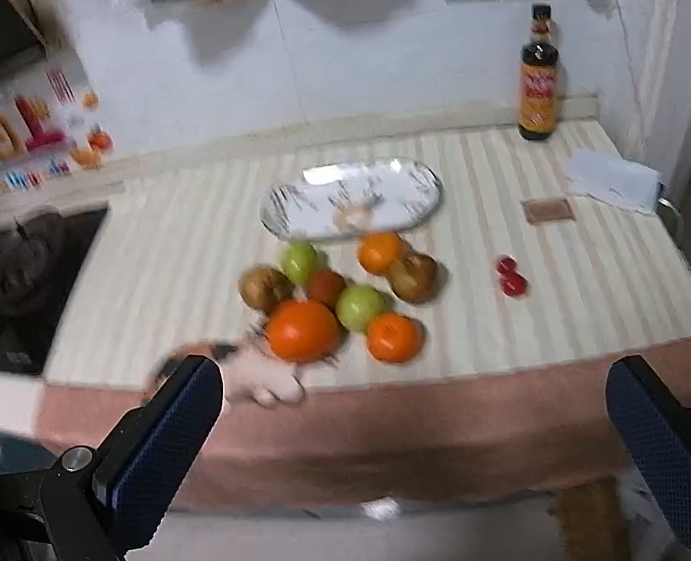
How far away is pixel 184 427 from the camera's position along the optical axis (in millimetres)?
98

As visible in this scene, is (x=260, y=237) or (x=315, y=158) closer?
(x=260, y=237)

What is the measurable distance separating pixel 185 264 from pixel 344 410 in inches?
14.50

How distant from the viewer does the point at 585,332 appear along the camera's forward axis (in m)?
0.513

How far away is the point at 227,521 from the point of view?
120.2 centimetres

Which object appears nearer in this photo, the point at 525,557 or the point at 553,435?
the point at 553,435

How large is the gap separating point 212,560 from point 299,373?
0.966 m

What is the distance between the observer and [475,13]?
2.044 feet

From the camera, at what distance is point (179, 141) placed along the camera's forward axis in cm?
84.9

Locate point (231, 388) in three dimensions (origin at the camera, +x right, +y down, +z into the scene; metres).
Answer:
(-0.147, 0.139, 0.574)

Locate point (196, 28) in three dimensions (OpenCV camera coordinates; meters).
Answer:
(-0.261, -0.402, 0.657)

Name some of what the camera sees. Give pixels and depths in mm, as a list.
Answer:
- oval patterned plate (350, 196): 732 mm
- sauce bottle (537, 77): 638 mm

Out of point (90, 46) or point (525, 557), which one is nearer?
point (90, 46)

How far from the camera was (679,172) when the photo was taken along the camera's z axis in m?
0.656

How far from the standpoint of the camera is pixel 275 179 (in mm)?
811

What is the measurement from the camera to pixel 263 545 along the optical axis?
1140mm

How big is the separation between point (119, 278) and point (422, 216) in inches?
20.49

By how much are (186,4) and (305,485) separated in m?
0.668
